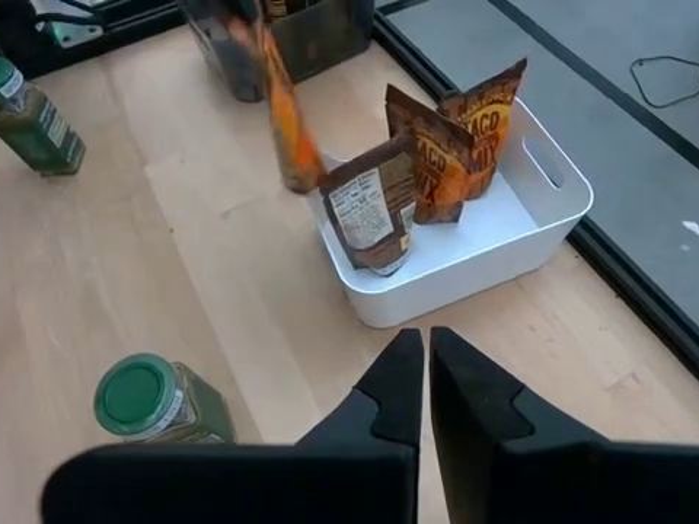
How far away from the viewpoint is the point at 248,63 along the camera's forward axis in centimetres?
48.3

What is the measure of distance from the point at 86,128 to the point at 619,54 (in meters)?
1.947

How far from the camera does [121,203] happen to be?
18.61 inches

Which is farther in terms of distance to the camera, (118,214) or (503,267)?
(118,214)

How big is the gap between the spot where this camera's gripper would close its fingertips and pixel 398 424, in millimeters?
47

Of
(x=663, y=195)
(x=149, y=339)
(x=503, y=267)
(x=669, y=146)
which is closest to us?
(x=503, y=267)

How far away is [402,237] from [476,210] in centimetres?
9.0

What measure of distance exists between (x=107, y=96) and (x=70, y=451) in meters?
0.392

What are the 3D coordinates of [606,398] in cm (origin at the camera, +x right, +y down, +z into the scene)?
(19.0, 10.1, 33.6)

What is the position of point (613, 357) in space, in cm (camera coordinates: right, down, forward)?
(20.4, 7.4, 35.1)

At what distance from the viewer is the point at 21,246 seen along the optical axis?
1.496 feet

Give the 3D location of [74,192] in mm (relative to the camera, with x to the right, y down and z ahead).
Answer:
(-271, -69, 484)

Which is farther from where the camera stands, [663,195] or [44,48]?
[663,195]

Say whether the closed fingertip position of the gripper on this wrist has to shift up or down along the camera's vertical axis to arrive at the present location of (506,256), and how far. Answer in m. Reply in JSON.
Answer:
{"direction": "up", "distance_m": 0.022}

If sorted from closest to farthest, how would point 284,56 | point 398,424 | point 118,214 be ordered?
point 398,424, point 118,214, point 284,56

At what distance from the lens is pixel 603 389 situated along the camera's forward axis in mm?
340

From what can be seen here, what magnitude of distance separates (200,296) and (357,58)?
0.332m

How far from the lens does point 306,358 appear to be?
375 mm

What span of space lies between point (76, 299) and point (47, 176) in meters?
0.159

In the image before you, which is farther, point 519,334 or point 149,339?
point 149,339

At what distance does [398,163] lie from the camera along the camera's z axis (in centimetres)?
33.3

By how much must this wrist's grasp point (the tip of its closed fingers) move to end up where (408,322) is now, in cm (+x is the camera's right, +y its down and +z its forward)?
(3.1, 3.1, 27.5)

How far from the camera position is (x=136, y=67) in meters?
0.580

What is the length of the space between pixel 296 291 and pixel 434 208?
5.43 inches

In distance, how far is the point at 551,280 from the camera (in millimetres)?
389

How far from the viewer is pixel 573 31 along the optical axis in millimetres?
1871

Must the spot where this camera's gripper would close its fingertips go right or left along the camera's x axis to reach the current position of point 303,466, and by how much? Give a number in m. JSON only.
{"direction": "left", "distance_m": 0.021}
